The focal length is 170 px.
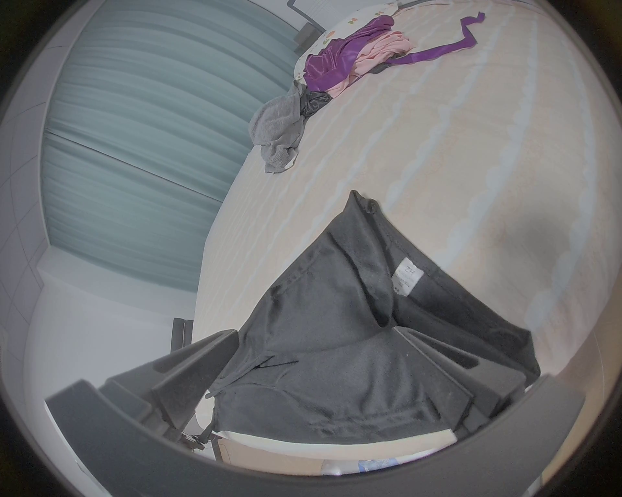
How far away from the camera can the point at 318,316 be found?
0.160 m

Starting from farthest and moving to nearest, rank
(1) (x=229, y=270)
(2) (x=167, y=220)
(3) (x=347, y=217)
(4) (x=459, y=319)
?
(2) (x=167, y=220)
(1) (x=229, y=270)
(3) (x=347, y=217)
(4) (x=459, y=319)

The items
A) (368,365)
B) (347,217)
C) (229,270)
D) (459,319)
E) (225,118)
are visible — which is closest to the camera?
(459,319)

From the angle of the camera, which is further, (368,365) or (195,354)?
(368,365)

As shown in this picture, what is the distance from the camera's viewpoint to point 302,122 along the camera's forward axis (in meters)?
0.392

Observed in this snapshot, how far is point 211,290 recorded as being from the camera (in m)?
0.631

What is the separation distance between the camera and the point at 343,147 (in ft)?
0.768

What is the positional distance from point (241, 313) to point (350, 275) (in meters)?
0.290

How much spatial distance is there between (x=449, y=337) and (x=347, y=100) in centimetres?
41.6

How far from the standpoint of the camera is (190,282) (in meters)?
2.076

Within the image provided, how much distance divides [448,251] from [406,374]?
3.65 inches

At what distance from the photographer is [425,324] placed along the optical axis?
9.5 cm

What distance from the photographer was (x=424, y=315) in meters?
0.098

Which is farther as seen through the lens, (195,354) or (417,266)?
(417,266)

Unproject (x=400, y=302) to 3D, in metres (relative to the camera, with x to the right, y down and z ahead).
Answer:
(0.067, 0.040, 0.113)

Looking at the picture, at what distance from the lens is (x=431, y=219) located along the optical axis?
11.8 centimetres

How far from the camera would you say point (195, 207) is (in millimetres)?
1469

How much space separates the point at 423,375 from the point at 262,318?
0.220 m

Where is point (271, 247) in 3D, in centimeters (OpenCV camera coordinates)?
(-7.4, -0.2, 31.1)

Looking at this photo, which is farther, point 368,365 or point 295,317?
point 295,317

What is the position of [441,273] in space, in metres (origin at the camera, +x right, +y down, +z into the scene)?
(0.093, 0.018, 0.100)

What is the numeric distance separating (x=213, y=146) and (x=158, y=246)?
131.9 cm

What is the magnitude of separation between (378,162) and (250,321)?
0.298 metres
